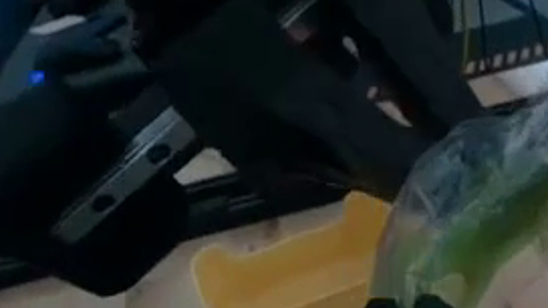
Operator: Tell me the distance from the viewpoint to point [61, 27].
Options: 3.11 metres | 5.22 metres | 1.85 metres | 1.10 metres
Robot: 1.10 metres
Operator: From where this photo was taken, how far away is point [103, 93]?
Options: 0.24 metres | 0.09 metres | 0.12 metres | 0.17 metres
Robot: 0.17 metres
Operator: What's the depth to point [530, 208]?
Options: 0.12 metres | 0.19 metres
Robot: 0.12 metres
